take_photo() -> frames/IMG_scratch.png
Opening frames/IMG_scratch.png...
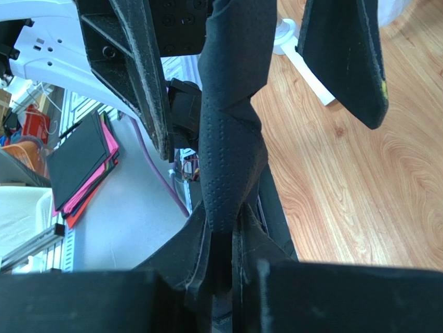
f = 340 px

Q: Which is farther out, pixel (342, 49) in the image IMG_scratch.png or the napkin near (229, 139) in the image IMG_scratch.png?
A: pixel (342, 49) in the image IMG_scratch.png
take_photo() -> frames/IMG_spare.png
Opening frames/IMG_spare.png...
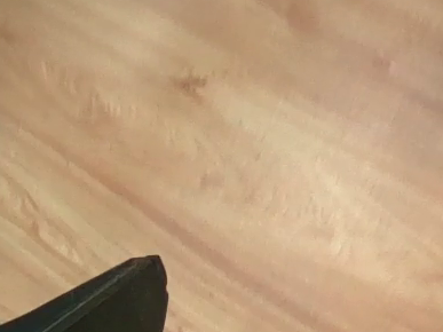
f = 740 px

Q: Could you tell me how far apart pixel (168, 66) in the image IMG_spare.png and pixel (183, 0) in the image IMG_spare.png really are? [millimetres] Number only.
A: 37
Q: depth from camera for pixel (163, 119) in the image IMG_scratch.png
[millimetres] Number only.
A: 114
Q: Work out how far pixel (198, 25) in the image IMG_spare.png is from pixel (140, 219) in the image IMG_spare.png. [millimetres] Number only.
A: 116
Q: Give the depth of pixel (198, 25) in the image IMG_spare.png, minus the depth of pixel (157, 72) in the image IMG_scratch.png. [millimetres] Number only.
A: 295
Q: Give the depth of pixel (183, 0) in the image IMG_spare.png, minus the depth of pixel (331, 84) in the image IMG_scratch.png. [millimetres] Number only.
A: 251
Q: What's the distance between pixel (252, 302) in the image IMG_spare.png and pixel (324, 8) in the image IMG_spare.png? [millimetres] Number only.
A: 161
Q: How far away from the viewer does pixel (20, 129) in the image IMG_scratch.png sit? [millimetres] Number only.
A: 3209
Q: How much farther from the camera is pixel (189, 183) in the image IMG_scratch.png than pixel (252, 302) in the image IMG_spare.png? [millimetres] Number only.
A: 207
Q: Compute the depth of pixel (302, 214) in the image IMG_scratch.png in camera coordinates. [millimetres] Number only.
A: 461
